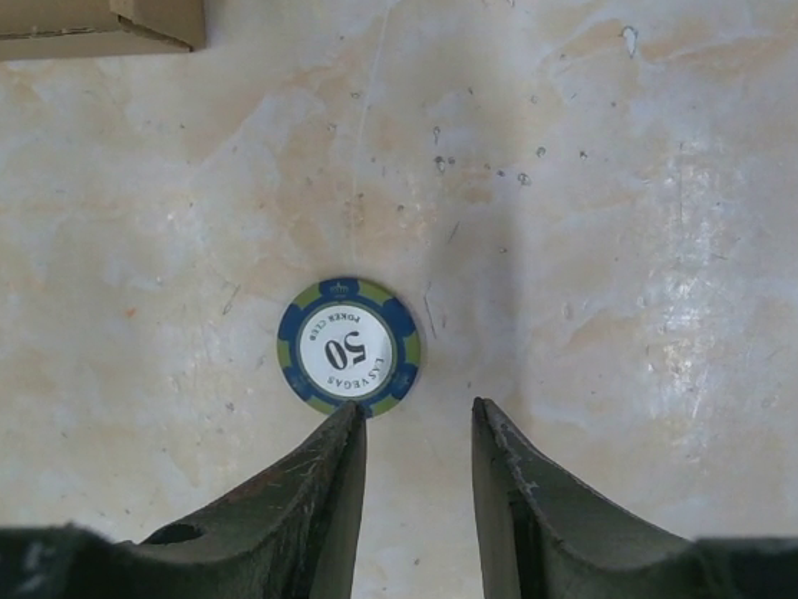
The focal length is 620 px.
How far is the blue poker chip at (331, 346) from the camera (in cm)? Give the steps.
Real size ≈ 4.0 cm
Endpoints: (277, 346), (419, 346)
Size in the image = 419 - 277 = 142 px
Depth = focal length × real size / size in the image = 620 × 4.0 / 142 = 17.5 cm
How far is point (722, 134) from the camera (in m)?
0.145
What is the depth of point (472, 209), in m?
0.158
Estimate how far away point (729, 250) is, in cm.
15.1
